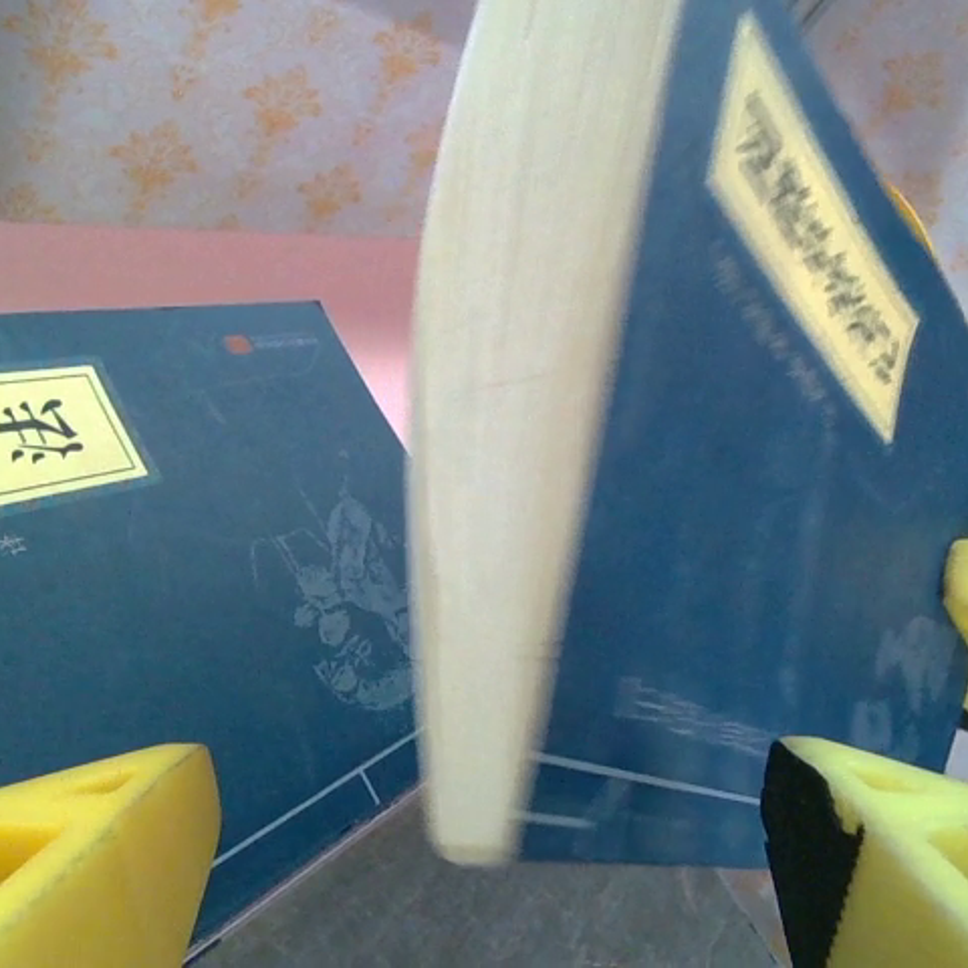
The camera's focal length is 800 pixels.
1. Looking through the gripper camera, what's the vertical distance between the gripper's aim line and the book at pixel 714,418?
3cm up
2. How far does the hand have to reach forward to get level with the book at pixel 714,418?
3cm
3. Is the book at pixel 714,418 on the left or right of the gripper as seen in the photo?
right
